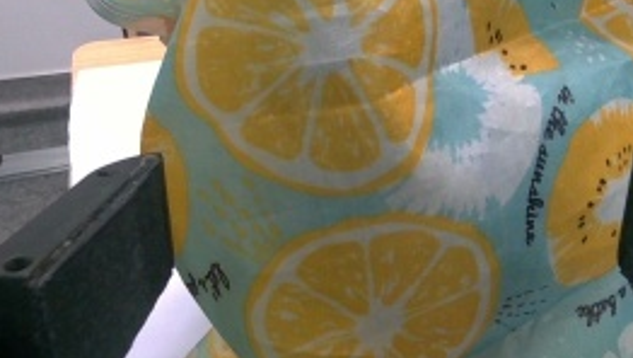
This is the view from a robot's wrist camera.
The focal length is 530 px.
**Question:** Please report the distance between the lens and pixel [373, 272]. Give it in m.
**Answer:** ~0.102 m

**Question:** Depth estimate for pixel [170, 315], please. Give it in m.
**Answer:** ~0.281 m

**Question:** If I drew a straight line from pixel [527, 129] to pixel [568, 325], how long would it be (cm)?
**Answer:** ~5.7 cm

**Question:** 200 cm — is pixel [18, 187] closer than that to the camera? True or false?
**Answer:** true

